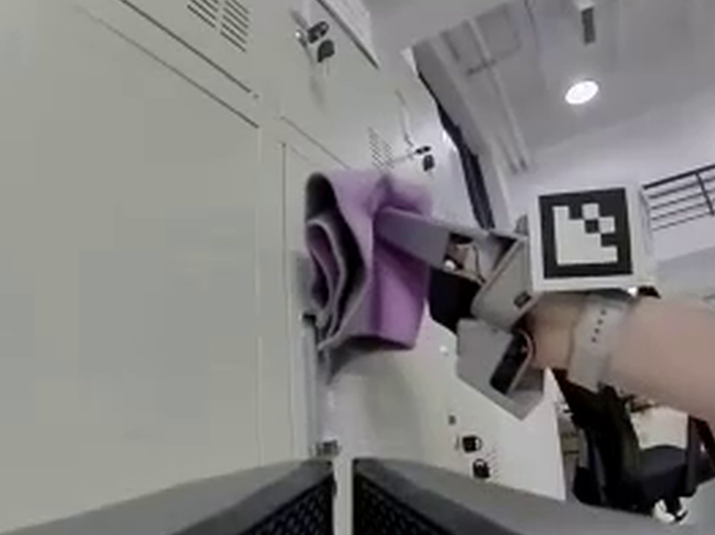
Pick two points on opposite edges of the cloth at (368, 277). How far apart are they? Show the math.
Actual size ≈ 13.0 cm
Endpoints: (368, 175), (368, 346)
Size in pixels = 346 - 175 = 171 px
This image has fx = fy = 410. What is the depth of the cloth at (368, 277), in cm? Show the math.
Depth = focal length · actual size / size in pixels = 410 · 13.0 / 171 = 31.2 cm
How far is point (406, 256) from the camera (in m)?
0.313
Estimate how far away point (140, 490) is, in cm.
16.7
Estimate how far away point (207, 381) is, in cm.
22.2
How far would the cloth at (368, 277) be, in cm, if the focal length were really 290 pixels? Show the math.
Depth = focal length · actual size / size in pixels = 290 · 13.0 / 171 = 22.0 cm
